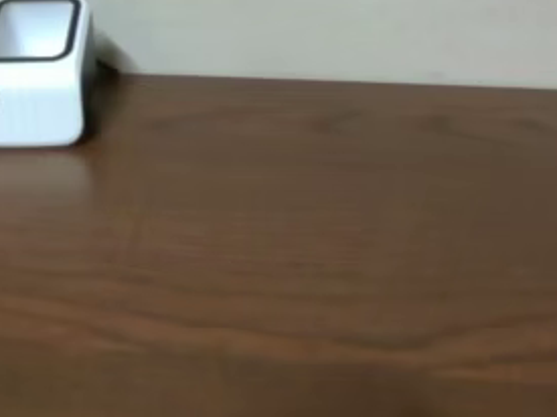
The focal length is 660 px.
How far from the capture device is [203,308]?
1.165 feet

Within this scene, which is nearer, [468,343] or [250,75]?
[468,343]

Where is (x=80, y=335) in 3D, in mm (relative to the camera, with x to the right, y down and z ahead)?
(-103, 65, 336)

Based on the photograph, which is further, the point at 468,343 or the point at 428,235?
the point at 428,235

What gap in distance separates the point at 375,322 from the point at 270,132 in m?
0.215

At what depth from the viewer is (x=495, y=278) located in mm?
385

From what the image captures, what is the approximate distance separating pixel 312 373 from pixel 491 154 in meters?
0.256

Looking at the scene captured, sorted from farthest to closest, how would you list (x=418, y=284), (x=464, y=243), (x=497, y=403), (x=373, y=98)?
(x=373, y=98), (x=464, y=243), (x=418, y=284), (x=497, y=403)

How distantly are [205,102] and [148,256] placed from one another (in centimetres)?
21.4

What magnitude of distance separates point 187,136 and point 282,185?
3.92 inches

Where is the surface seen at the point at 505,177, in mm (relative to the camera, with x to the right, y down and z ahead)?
(158, -23, 475)

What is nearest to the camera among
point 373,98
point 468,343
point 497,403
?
point 497,403

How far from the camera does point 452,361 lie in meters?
0.332

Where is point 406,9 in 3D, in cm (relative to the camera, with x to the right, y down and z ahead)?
(10.8, -17.1, 56.4)

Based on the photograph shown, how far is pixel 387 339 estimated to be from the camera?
0.343 metres

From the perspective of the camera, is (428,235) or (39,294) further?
(428,235)

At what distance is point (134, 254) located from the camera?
39.1cm

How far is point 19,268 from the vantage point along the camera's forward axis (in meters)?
0.376

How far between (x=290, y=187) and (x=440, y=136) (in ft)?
0.459

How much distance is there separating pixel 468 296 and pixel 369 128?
0.650 ft

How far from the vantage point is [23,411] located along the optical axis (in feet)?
0.970

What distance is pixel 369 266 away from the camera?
0.389 meters

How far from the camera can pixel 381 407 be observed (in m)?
0.307
